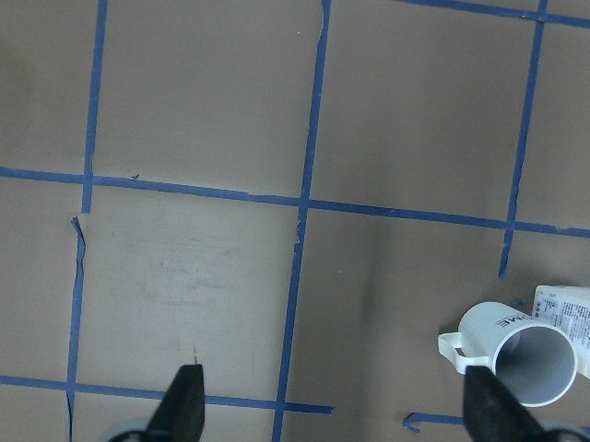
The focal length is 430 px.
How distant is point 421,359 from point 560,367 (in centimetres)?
14.0

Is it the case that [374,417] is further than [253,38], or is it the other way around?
[374,417]

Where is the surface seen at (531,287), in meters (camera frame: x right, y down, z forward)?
(0.275, 0.077, 0.502)

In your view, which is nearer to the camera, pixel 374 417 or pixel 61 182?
pixel 61 182

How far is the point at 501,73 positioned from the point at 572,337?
298mm

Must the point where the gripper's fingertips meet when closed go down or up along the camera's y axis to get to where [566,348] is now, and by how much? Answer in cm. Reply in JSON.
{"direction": "down", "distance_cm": 6.6}

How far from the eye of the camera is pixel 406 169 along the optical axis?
48.5 cm

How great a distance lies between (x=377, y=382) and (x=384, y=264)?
140 millimetres

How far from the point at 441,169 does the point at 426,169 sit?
0.056 feet

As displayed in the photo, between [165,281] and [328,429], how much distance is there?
10.13 inches

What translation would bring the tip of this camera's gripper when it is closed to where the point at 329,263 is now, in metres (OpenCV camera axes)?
(0.024, -0.010, 0.328)

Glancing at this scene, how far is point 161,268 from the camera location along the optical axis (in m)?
0.480

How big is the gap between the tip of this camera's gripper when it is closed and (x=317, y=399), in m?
0.370

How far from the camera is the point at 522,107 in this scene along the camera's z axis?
48.5cm

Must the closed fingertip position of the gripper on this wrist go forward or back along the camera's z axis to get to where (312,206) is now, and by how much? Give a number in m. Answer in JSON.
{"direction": "forward", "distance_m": 0.323}

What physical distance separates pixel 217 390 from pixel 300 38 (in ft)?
1.342

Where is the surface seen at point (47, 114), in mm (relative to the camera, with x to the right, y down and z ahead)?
(-272, -118, 464)

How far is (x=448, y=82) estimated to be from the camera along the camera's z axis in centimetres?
47.9

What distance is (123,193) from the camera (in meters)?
0.473

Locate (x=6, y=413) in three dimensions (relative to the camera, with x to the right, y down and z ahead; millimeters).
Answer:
(-332, 219, 485)

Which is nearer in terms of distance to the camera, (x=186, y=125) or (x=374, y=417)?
(x=186, y=125)

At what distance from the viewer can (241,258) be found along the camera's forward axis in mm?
484

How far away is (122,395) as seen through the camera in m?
0.489

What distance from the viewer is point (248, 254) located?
1.587 ft

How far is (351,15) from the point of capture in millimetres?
470
